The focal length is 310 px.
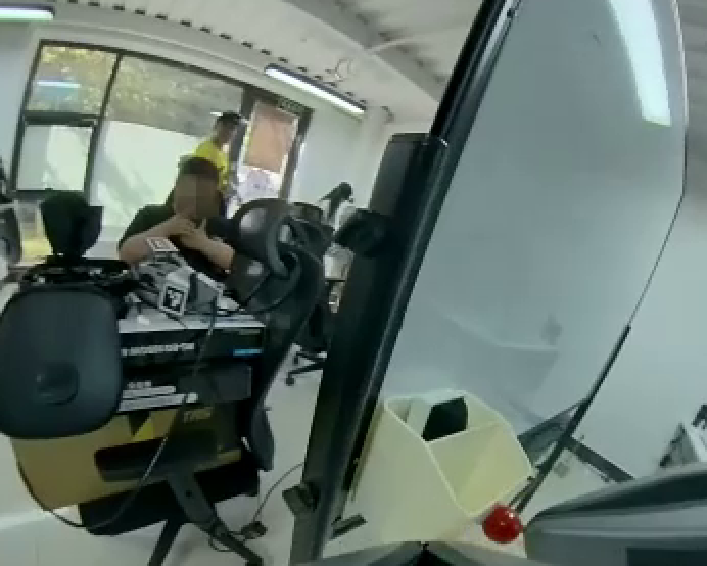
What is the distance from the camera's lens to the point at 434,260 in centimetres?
19.9

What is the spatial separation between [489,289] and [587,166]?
193 mm

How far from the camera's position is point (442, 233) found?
196mm

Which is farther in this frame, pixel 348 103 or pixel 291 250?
pixel 348 103

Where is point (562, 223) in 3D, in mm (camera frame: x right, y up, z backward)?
(214, 75, -290)

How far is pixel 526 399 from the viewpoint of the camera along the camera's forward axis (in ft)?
1.382

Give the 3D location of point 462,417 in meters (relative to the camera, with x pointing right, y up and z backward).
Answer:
(0.093, -0.113, -0.235)

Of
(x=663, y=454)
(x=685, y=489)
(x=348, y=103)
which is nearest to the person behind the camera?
(x=685, y=489)

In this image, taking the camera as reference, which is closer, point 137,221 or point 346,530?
point 346,530

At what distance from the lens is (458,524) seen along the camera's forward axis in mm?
140

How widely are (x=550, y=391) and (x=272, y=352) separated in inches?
24.08

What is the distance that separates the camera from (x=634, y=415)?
155.0 cm

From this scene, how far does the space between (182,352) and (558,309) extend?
680 mm

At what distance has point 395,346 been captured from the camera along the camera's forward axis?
0.201m

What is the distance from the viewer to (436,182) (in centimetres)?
16.1

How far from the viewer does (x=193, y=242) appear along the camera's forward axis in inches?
53.94

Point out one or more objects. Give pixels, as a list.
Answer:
- box [436, 458]

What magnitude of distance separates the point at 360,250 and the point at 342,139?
4530mm
